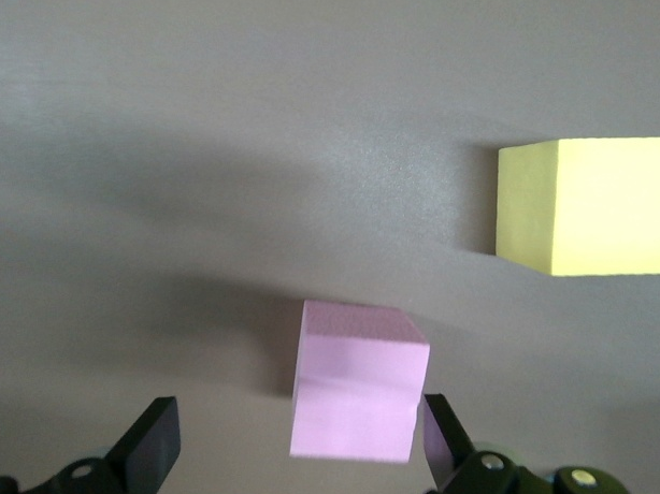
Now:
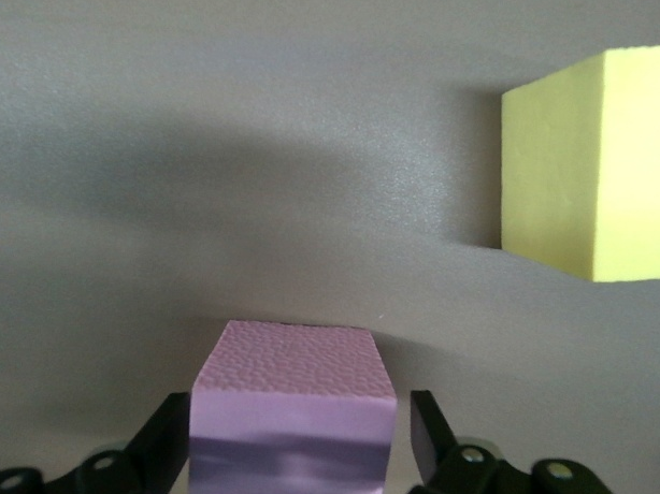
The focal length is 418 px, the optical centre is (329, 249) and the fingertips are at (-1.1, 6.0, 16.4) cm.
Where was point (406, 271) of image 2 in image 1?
[429, 268]
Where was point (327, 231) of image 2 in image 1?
[375, 239]
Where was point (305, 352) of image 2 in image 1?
[365, 320]
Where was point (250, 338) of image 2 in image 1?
[325, 311]
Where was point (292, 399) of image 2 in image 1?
[365, 342]
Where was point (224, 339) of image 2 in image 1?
[307, 310]
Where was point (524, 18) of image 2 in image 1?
[515, 99]
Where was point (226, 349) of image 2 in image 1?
[310, 315]
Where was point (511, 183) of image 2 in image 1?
[503, 210]
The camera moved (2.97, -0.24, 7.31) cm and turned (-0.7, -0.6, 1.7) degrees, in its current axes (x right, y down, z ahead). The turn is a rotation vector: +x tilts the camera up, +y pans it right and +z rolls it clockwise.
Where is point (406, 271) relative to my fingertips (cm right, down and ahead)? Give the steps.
Match in image 1: (429, 268)
Lens distortion: small
With the camera's turn undone = (429, 268) rotated by (0.7, 0.6, -1.7) degrees = (434, 260)
Disparity in x = 434 − 406 = 28 px
Pixels from centre = 434 − 329 = 105 px
Depth = (focal length × move right − pixels from centre × move ahead) ÷ disparity = (418 × 2.97 − 105 × 7.31) ÷ 28 = (1241.46 − 767.55) ÷ 28 = 473.91 ÷ 28 = 16.9 cm
Right of the camera = (x − centre x) × depth ÷ focal length = (406 − 329) × 16.9 ÷ 418 = 3.1 cm
Down from the camera = (y − centre y) × depth ÷ focal length = (271 − 249) × 16.9 ÷ 418 = 0.9 cm
Offset = (right, down, depth) − fingertips = (3.1, 0.9, 16.9) − (-1.1, 6.0, 16.4) = (4.2, -5.1, 0.5) cm
If I closed now, would that point be between the fingertips? no
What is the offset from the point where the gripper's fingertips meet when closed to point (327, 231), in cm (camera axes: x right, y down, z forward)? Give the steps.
Match in image 1: (375, 239)
Lens distortion: small
With the camera's turn undone = (375, 239) rotated by (0.7, 0.6, -1.7) degrees = (379, 232)
Disparity in x = 379 − 327 = 52 px
Pixels from centre = 379 − 329 = 50 px
Depth = (focal length × move right − pixels from centre × move ahead) ÷ disparity = (418 × 2.97 − 50 × 7.31) ÷ 52 = (1241.46 − 365.5) ÷ 52 = 875.96 ÷ 52 = 16.8 cm
Right of the camera = (x − centre x) × depth ÷ focal length = (327 − 329) × 16.8 ÷ 418 = -0.1 cm
Down from the camera = (y − centre y) × depth ÷ focal length = (231 − 249) × 16.8 ÷ 418 = -0.7 cm
Offset = (right, down, depth) − fingertips = (-0.1, -0.7, 16.8) − (-1.1, 6.0, 16.4) = (1.0, -6.7, 0.4) cm
If I closed now, would that point be between the fingertips? no
